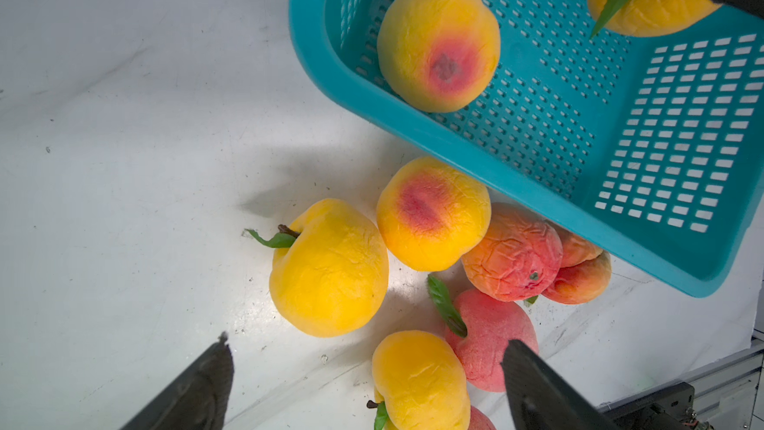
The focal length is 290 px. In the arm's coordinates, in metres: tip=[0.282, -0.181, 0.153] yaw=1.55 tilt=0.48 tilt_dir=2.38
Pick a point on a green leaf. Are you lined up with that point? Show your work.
Green leaf: pixel (438, 292)
Going straight down, the gripper lands at: (318, 275)
Offset right in the image ≈ 0.119 m
Offset up in the image ≈ -0.056 m
Image right, in the arm's axes = (cos(yaw), sin(yaw)) = (cos(1.55), sin(1.55)) = (0.021, 1.000)
Image up, in the arm's axes = (-sin(yaw), cos(yaw)) = (-1.000, 0.021)
Move = offset right × image right + offset up × image up = 0.119 × (0.021, 1.000) + (-0.056) × (-1.000, 0.021) = (0.058, 0.118) m
Goal = tip + move = (0.282, -0.181) + (0.058, 0.118) = (0.340, -0.063) m
Distance to move = √(0.058² + 0.118²) = 0.131 m
Lined up (within 0.02 m)? 0.131 ≥ 0.02, so no
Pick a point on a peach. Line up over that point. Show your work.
Peach: pixel (438, 44)
Going straight down, the gripper lands at: (318, 275)
Offset right in the image ≈ 0.070 m
Offset up in the image ≈ 0.115 m
Image right, in the arm's axes = (cos(yaw), sin(yaw)) = (cos(1.55), sin(1.55)) = (0.021, 1.000)
Image up, in the arm's axes = (-sin(yaw), cos(yaw)) = (-1.000, 0.021)
Move = offset right × image right + offset up × image up = 0.070 × (0.021, 1.000) + 0.115 × (-1.000, 0.021) = (-0.114, 0.072) m
Goal = tip + move = (0.282, -0.181) + (-0.114, 0.072) = (0.168, -0.109) m
Distance to move = √((-0.114)² + 0.072²) = 0.135 m
Lined up before moving (within 0.02 m)? 0.135 ≥ 0.02, so no
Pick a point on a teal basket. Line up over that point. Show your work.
Teal basket: pixel (612, 129)
Going straight down, the gripper lands at: (318, 275)
Offset right in the image ≈ 0.315 m
Offset up in the image ≈ 0.080 m
Image right, in the arm's axes = (cos(yaw), sin(yaw)) = (cos(1.55), sin(1.55)) = (0.021, 1.000)
Image up, in the arm's axes = (-sin(yaw), cos(yaw)) = (-1.000, 0.021)
Move = offset right × image right + offset up × image up = 0.315 × (0.021, 1.000) + 0.080 × (-1.000, 0.021) = (-0.073, 0.317) m
Goal = tip + move = (0.282, -0.181) + (-0.073, 0.317) = (0.209, 0.136) m
Distance to move = √((-0.073)² + 0.317²) = 0.325 m
Lined up before moving (within 0.02 m)? 0.325 ≥ 0.02, so no
